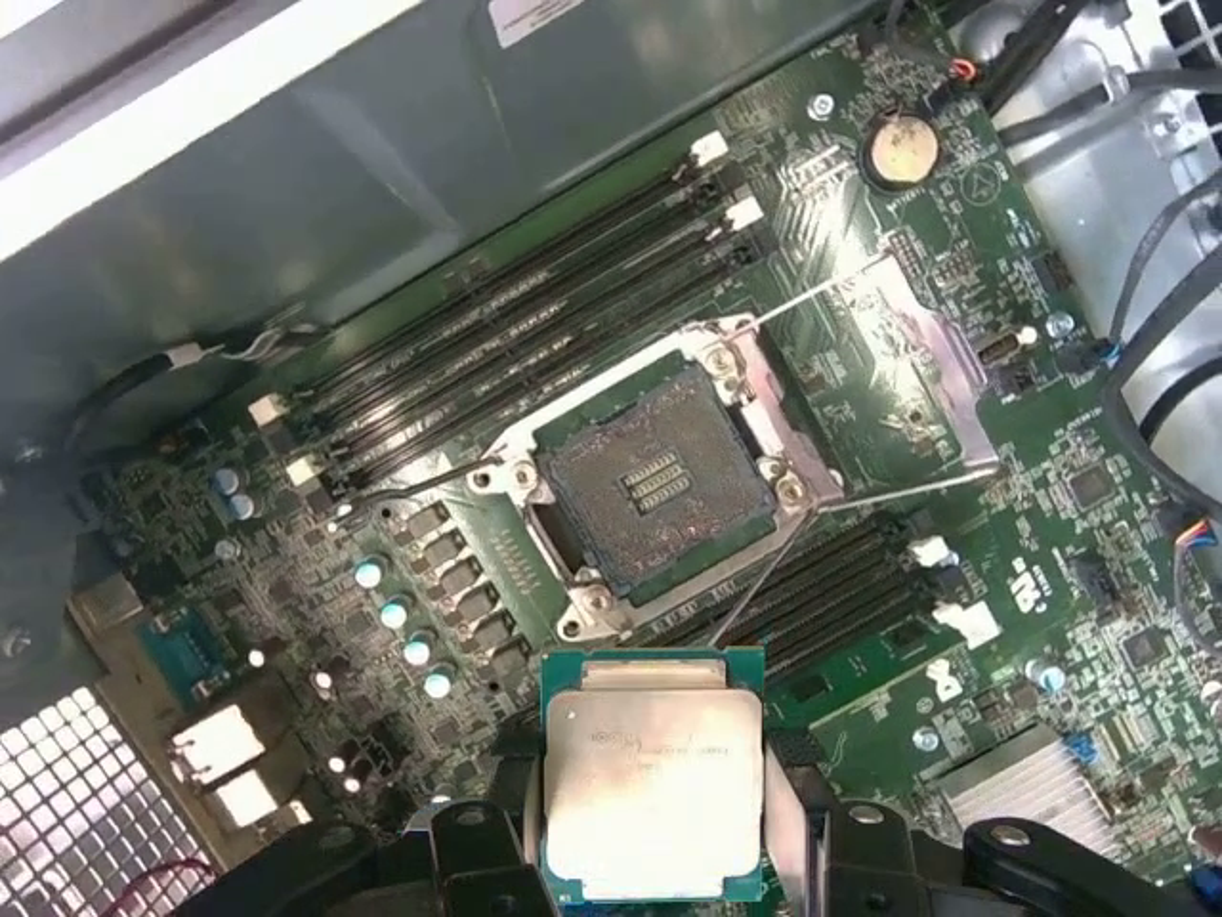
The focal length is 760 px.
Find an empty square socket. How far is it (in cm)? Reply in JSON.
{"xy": [653, 488], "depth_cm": 24.0}
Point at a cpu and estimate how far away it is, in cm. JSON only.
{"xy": [653, 780], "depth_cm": 14.3}
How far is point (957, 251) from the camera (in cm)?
23.5
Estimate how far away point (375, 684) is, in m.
0.248
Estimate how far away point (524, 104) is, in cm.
15.7
